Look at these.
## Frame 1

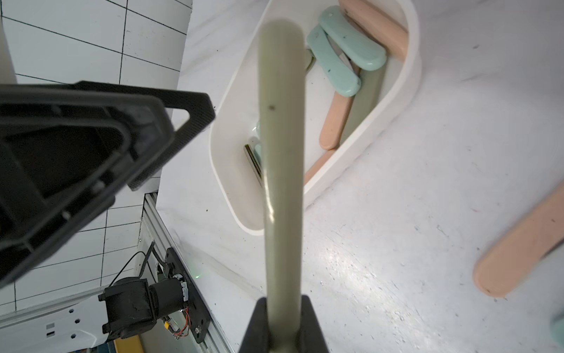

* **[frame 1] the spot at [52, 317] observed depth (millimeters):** 335
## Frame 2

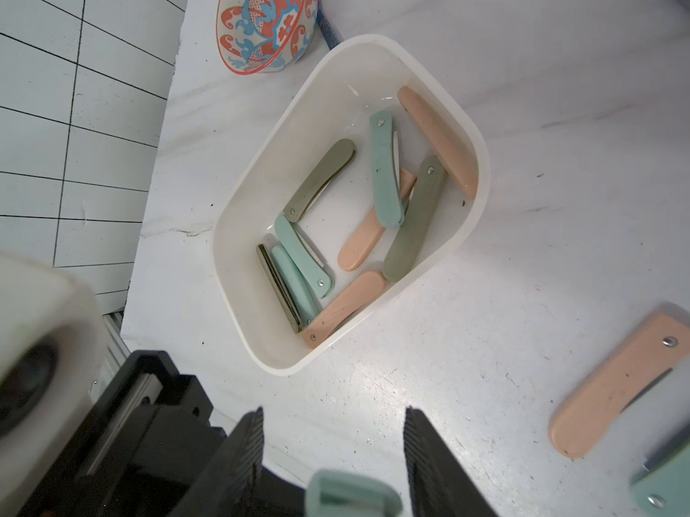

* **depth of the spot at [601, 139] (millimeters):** 200
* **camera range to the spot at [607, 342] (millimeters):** 200
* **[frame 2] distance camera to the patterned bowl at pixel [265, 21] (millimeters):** 325
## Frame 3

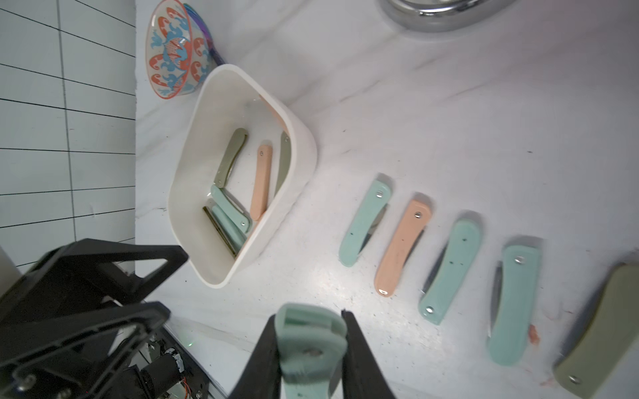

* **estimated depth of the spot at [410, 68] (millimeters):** 210
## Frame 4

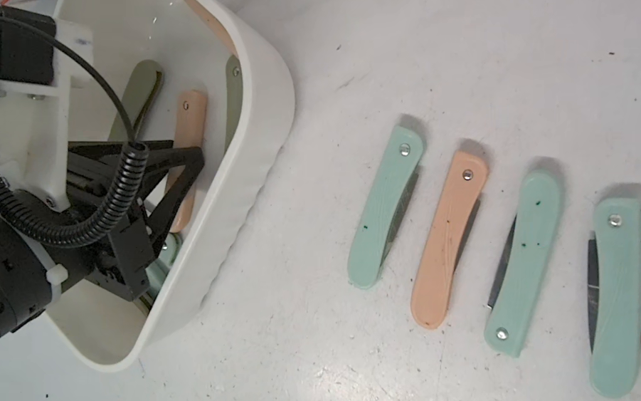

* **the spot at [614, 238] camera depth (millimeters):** 225
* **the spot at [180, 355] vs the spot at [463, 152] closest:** spot at [463, 152]
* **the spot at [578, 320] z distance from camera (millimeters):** 243
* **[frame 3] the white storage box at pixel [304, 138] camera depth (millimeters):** 228
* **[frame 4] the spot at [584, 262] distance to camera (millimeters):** 240
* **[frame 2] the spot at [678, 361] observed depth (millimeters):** 179
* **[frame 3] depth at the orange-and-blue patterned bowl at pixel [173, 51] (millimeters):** 359
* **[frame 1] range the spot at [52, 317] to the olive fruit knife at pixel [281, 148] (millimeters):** 470
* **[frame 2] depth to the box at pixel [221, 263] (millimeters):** 304
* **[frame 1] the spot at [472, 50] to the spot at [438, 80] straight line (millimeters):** 28
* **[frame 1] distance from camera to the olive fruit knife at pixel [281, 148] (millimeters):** 58
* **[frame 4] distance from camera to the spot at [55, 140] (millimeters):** 257
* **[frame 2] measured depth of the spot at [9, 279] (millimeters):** 51
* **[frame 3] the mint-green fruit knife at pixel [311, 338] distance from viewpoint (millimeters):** 67
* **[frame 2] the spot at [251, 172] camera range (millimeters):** 277
